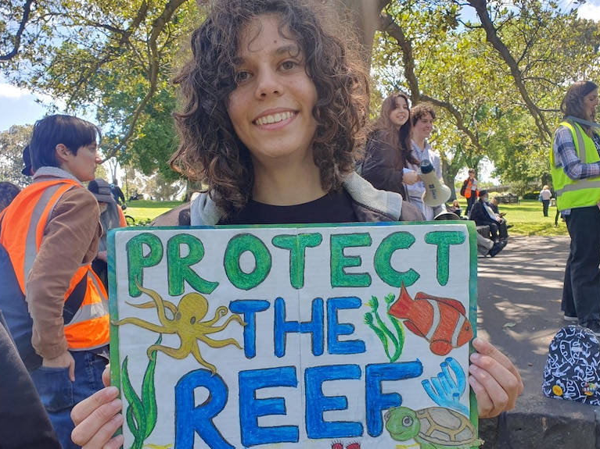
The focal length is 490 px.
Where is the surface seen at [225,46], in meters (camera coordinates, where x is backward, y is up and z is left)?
(-1.32, 0.48, 0.20)

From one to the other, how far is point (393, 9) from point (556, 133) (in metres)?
5.77

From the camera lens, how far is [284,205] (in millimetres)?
1470

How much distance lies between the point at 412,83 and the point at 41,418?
769cm

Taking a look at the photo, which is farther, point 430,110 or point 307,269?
point 430,110

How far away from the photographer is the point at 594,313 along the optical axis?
393 cm

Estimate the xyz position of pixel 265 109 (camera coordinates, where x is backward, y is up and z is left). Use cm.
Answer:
(-132, 31, 9)

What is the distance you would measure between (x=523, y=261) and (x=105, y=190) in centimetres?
759

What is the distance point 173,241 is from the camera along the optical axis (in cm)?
112

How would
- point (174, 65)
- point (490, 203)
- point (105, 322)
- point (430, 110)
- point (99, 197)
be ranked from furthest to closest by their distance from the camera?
point (490, 203) → point (430, 110) → point (99, 197) → point (105, 322) → point (174, 65)

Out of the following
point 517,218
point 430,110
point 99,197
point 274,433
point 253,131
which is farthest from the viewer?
point 517,218

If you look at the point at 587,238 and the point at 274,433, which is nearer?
the point at 274,433

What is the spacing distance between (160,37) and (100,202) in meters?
6.16

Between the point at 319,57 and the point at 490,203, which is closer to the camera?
the point at 319,57

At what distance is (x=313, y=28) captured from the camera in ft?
4.49

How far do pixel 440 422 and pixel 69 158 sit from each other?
7.12 feet

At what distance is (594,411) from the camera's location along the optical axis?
270cm

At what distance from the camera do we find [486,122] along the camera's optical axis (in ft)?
37.7

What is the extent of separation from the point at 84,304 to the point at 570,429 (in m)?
2.60

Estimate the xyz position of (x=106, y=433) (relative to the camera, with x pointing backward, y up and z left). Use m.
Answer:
(-1.07, -0.46, 0.42)

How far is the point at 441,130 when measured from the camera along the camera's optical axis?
12.8 m

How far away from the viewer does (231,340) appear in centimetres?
112

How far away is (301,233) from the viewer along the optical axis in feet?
3.76
